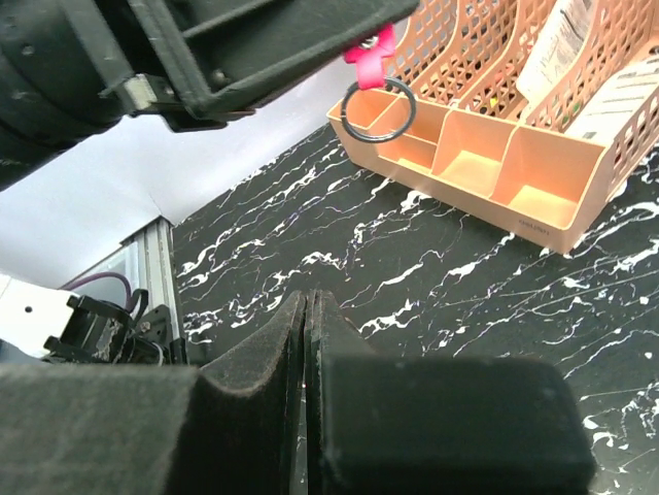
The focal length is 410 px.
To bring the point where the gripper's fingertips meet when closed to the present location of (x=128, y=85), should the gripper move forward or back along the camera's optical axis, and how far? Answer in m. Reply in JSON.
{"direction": "back", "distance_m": 0.026}

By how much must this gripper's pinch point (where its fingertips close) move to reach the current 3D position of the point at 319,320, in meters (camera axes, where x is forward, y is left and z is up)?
(-0.042, -0.005, -0.001)

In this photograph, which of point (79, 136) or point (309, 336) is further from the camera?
point (79, 136)

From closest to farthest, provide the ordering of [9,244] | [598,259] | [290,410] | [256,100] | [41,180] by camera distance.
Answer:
[290,410] < [256,100] < [598,259] < [41,180] < [9,244]

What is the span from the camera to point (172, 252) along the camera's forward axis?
67.6cm

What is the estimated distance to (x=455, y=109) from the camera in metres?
0.439

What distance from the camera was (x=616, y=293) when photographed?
0.354 meters

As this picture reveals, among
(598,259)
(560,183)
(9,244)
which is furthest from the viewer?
(9,244)

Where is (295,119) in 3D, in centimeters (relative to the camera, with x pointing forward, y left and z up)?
(69.8, 6.1, 22.8)

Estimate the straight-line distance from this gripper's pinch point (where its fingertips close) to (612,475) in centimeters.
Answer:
29.0

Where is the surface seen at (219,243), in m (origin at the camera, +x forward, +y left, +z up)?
(0.632, 0.172, 0.012)

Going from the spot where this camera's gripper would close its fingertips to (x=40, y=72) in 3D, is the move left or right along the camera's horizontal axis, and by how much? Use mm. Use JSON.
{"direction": "left", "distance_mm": 94}

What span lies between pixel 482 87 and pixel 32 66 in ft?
1.446

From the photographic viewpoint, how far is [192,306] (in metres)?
0.578

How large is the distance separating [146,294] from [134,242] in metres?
0.204

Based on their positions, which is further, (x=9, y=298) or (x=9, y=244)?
(x=9, y=244)

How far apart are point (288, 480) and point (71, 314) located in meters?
0.431

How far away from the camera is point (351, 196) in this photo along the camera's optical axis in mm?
565

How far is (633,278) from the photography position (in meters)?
0.354

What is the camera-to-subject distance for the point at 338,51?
0.142 metres

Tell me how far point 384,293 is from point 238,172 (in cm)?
38.7

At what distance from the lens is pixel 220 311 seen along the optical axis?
547 mm

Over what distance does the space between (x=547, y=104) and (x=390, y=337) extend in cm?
28.5

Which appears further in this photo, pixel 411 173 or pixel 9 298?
pixel 411 173

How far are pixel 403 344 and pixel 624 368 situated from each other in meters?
0.185

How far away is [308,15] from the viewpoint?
5.44 inches

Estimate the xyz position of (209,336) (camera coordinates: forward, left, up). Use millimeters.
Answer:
(531, 158, -112)
